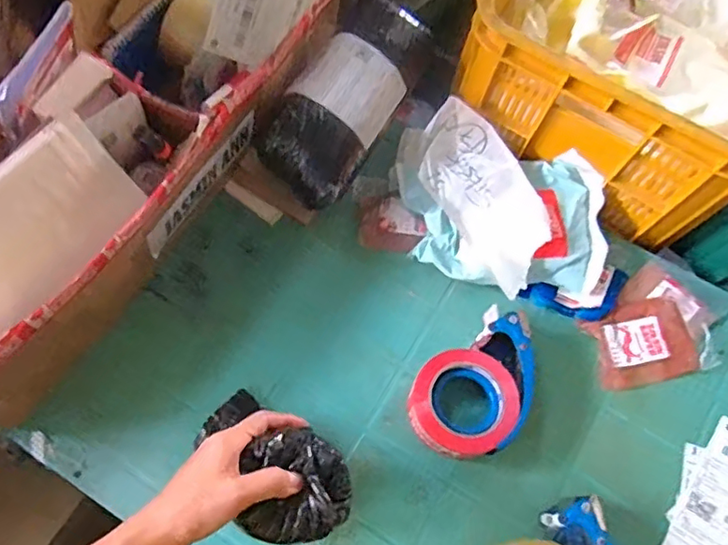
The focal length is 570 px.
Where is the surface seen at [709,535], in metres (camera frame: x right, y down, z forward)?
(0.360, 0.275, 0.600)

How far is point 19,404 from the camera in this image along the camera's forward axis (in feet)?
1.80

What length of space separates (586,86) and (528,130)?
9.5cm

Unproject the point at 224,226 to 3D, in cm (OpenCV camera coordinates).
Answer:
(-17.3, -5.7, 69.4)

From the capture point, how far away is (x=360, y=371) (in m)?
0.66

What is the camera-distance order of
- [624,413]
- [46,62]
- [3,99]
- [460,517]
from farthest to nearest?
[624,413]
[460,517]
[46,62]
[3,99]

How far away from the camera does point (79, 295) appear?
521 mm

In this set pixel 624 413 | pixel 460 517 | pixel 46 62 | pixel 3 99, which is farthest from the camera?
pixel 624 413

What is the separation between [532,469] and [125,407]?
1.485 feet

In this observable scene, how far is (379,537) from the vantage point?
1.888 feet

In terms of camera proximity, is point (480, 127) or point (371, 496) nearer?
point (371, 496)

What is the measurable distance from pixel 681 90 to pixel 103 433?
0.77 meters

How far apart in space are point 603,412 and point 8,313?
630 mm

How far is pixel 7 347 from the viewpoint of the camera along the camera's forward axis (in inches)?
18.47

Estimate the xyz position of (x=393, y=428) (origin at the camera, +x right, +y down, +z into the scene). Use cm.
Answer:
(3.2, 17.5, 62.8)

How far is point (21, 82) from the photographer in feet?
1.55

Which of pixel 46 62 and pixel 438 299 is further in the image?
pixel 438 299

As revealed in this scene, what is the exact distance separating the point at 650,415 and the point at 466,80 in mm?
446

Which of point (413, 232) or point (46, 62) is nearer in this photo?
point (46, 62)

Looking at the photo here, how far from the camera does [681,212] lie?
681 mm

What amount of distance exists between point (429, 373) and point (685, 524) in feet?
1.01

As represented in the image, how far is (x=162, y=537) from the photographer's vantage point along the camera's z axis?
383mm

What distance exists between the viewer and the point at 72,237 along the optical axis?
1.711 feet
